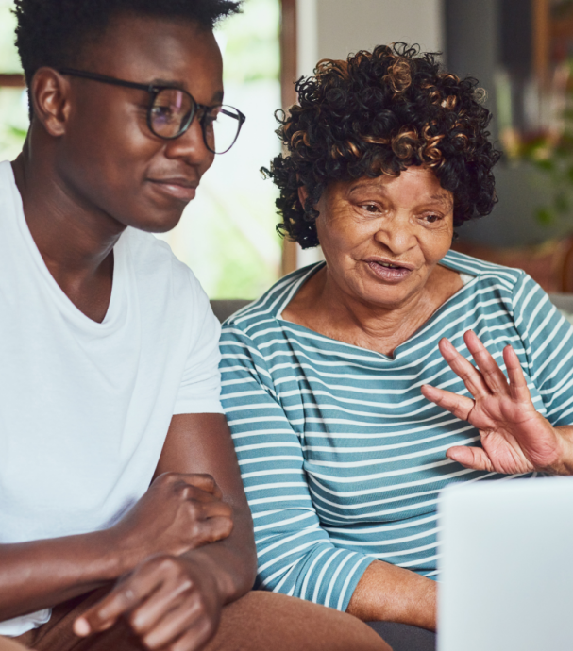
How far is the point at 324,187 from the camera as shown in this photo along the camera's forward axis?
1.32m

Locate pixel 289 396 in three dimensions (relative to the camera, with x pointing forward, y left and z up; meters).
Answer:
(1.29, 0.00, -0.12)

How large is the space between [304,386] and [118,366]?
36 centimetres

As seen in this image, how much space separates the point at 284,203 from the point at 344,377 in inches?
13.8

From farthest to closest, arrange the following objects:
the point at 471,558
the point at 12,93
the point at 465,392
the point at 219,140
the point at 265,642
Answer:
the point at 12,93, the point at 465,392, the point at 219,140, the point at 265,642, the point at 471,558

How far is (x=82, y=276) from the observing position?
1.06 metres

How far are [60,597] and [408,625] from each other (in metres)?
0.51

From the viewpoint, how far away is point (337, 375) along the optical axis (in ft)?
4.31

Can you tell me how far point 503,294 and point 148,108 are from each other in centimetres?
70

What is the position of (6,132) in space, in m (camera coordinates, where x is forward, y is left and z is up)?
(3.57, 1.26, 0.87)

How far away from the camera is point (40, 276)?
0.98 m

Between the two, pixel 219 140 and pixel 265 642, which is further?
pixel 219 140

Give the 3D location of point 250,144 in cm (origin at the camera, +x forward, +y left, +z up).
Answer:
(401, 18, 91)

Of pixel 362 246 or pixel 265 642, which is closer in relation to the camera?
pixel 265 642

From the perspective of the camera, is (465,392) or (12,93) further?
(12,93)

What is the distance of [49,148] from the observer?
0.98 metres

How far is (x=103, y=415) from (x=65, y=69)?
17.0 inches

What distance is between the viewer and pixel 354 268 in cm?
129

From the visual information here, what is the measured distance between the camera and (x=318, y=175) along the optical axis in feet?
4.27

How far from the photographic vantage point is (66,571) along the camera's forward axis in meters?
0.88

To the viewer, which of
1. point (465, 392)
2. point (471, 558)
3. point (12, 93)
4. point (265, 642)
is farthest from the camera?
point (12, 93)

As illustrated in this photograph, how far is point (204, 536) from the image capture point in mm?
955

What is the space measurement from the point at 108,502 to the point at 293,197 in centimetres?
66
